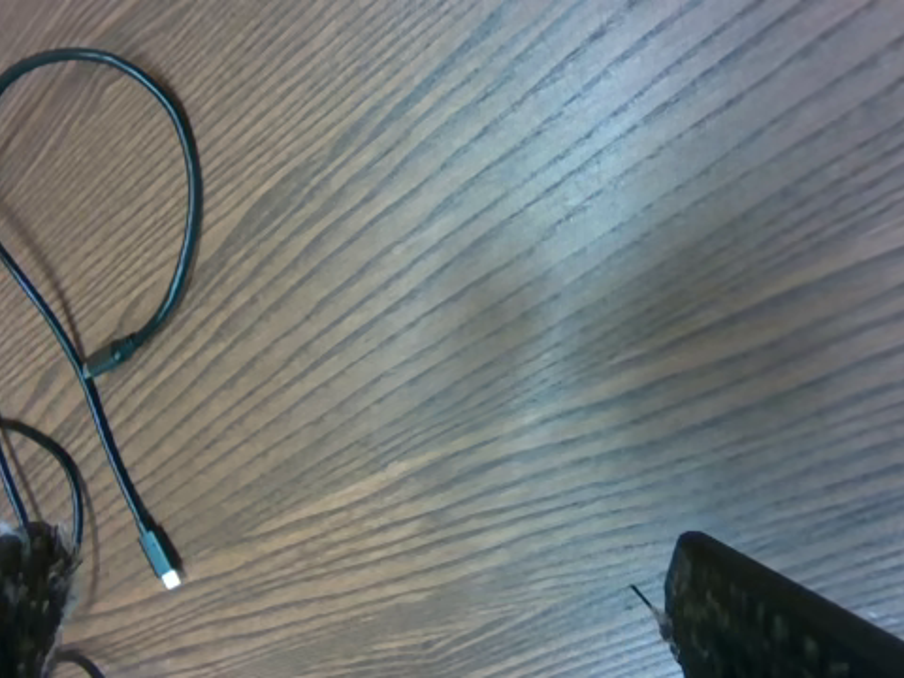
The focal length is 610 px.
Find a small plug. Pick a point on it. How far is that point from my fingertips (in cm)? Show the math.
Where the fingertips would meet: at (373, 561), depth ≈ 9.5 cm
Small plug: at (161, 554), depth ≈ 30.2 cm
Ahead = object depth - fingertip depth = 30.2 - 9.5 = 20.7 cm
Right of the fingertips ≈ -10.6 cm
Down from the fingertips ≈ 7.3 cm
Distance = √(ahead² + right² + down²) = √(20.7² + (-10.6)² + 7.3²) = 24.4 cm
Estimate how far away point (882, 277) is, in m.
0.172
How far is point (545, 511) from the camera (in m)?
0.224
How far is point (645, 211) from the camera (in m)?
0.193
